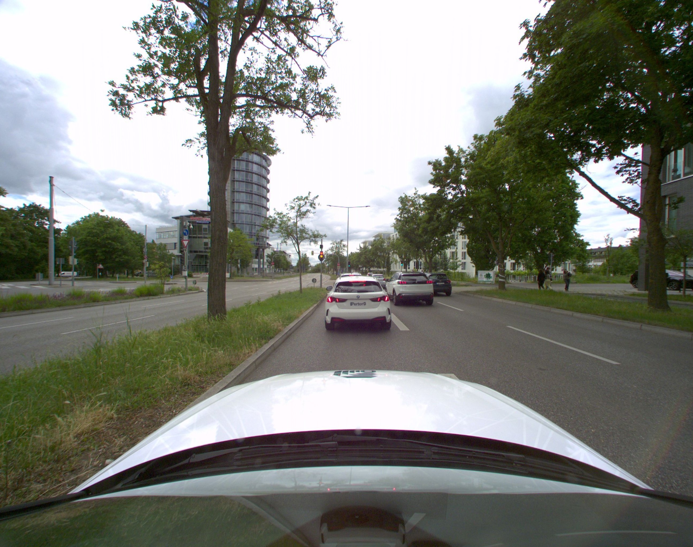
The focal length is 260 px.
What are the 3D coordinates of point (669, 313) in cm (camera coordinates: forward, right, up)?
(795, 975, -126)

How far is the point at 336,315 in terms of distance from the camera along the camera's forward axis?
6.81 metres

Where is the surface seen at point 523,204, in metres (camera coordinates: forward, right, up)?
(15.24, 10.11, 3.89)

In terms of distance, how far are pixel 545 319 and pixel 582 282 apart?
93.3 feet

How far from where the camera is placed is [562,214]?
28254mm

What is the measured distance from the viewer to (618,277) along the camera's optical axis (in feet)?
99.6

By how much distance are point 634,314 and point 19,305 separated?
74.4 ft

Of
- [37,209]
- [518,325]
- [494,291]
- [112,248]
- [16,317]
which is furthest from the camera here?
[37,209]

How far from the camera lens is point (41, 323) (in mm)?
8723

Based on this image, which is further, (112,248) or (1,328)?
(112,248)

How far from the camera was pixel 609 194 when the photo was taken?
9.18 metres

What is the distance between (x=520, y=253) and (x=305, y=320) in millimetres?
32474

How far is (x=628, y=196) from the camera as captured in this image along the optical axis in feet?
27.7

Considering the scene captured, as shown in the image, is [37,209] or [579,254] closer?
[579,254]

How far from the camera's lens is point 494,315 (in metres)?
9.05

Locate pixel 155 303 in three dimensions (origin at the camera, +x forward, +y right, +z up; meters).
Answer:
(15.03, -11.37, -1.77)

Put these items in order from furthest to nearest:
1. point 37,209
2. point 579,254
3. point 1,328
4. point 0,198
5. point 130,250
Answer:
point 37,209 → point 130,250 → point 579,254 → point 0,198 → point 1,328

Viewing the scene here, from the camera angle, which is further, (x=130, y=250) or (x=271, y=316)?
(x=130, y=250)

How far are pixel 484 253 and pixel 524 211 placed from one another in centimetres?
1399

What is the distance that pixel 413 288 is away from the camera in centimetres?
1106

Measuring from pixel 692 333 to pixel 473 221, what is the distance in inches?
623

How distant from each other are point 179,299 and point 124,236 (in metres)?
52.7

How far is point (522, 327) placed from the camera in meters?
6.96
